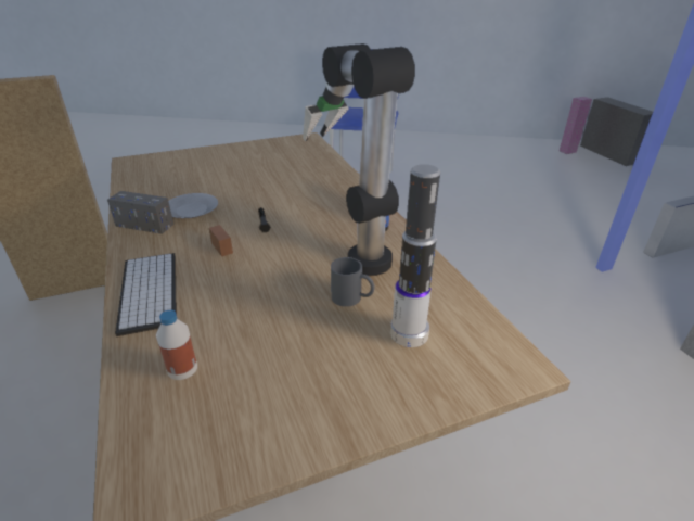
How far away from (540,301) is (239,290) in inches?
63.84

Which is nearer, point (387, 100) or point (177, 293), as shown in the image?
point (387, 100)

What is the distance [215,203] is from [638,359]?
1800mm

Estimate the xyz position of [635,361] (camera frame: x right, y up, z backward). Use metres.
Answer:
(1.197, -0.420, -1.929)

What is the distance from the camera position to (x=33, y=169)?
1947 mm

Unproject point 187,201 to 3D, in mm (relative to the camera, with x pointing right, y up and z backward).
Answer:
(-541, 200, -1574)

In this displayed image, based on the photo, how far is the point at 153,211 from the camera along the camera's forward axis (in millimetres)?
1368

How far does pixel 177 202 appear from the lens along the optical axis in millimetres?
1558

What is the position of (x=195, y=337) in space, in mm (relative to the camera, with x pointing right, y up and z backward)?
(-339, -171, -1044)

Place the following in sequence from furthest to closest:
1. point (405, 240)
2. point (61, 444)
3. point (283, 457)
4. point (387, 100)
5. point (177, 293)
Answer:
point (61, 444), point (177, 293), point (387, 100), point (405, 240), point (283, 457)

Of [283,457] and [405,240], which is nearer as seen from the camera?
[283,457]

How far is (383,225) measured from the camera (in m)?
1.193

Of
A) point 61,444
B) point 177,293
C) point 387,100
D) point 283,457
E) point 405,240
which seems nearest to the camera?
point 283,457

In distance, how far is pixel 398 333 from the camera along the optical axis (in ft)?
3.310

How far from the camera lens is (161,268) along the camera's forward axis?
1233 millimetres

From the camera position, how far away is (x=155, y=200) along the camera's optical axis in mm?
1392

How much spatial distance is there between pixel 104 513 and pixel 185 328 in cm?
32.7

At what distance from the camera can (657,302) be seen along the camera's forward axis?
225.2cm

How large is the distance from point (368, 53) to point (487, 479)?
4.337 ft

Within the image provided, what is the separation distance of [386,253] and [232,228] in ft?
1.642

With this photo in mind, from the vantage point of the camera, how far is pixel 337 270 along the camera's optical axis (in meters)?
1.152

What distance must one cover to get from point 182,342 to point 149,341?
181 mm

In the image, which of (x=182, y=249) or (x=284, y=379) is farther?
(x=182, y=249)
